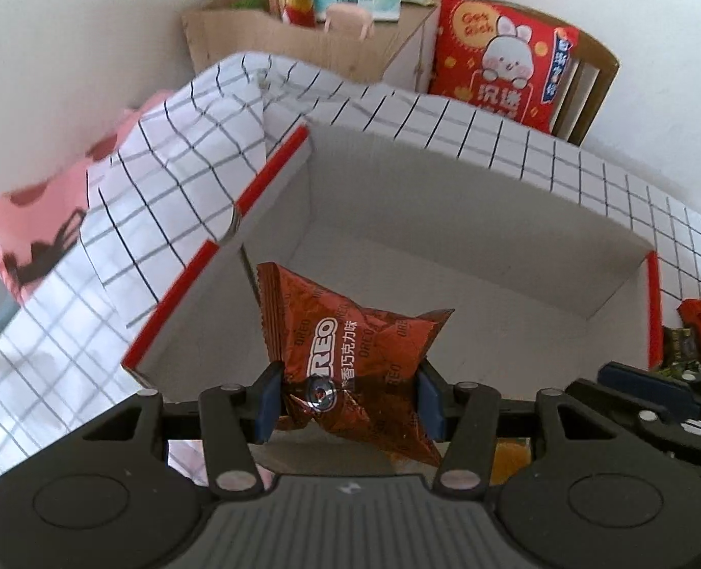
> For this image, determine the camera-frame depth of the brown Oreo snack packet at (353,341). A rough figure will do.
Around 137 millimeters.
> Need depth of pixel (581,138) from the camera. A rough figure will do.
Around 864 millimeters.
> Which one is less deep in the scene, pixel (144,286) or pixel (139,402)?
Pixel (139,402).
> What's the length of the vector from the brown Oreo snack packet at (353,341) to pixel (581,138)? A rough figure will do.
Around 1058 millimeters.
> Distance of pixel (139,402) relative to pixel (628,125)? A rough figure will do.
Around 1250 millimeters.
